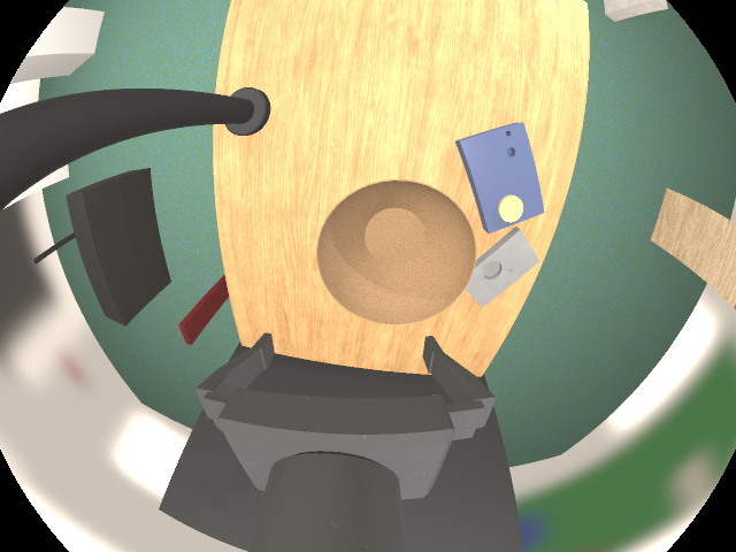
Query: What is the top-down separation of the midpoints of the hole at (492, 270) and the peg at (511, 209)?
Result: Roughly 13 cm.
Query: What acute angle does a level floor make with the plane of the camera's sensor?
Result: Roughly 30°.
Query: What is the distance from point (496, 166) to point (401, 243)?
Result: Roughly 22 cm.
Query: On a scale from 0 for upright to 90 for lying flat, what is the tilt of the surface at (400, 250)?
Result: Roughly 90°.
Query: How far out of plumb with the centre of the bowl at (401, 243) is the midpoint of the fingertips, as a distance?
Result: Roughly 6 cm.
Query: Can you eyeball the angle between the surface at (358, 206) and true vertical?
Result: Roughly 36°.
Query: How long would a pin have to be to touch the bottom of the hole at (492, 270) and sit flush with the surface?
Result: Roughly 1 cm.
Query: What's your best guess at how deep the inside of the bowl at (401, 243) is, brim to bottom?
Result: Roughly 10 cm.
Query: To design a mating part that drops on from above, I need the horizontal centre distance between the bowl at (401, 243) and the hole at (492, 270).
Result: Roughly 20 cm.
